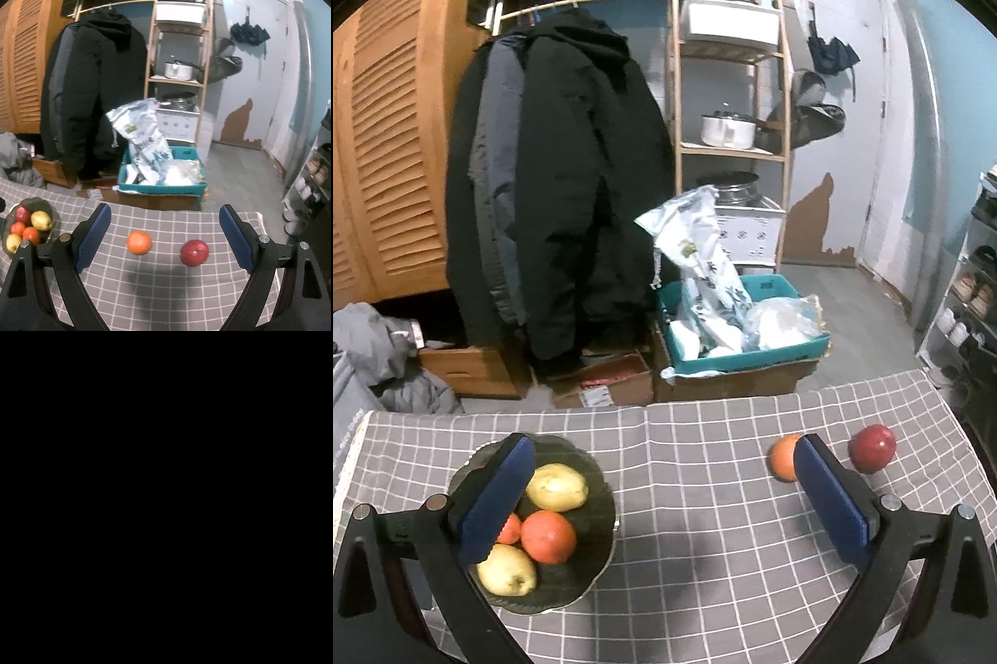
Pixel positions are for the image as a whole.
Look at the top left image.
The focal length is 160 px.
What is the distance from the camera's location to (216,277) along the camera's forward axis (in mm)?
315

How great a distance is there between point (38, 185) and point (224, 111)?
1.815 metres

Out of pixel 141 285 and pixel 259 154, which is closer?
pixel 141 285

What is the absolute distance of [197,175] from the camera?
58.8 cm

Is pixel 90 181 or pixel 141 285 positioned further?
pixel 90 181

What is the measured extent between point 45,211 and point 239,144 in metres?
1.875

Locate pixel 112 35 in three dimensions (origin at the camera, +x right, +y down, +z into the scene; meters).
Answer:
(-0.245, -0.602, 0.508)

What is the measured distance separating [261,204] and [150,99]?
1.053 meters

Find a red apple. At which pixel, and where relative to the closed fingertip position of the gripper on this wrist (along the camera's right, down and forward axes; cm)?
[194,253], offset (6.7, 17.0, 19.5)

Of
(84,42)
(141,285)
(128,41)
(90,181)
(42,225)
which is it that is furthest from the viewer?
(90,181)

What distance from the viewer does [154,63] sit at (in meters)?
0.858

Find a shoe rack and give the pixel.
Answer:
(330, 158)

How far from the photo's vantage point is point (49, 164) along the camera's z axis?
0.847 m

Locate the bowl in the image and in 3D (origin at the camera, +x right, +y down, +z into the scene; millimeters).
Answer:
(50, 211), at (-357, 144, 376)

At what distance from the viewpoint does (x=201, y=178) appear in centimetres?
59.7

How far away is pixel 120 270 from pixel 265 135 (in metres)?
1.942

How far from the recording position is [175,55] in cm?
84.3

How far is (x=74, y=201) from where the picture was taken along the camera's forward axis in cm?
44.9

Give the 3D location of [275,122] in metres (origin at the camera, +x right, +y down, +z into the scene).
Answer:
(1.256, -0.485, 1.425)

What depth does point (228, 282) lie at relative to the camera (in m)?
0.297

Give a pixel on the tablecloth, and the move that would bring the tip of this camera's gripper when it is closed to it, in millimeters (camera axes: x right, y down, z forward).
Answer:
(172, 293), offset (16, 269, 155)
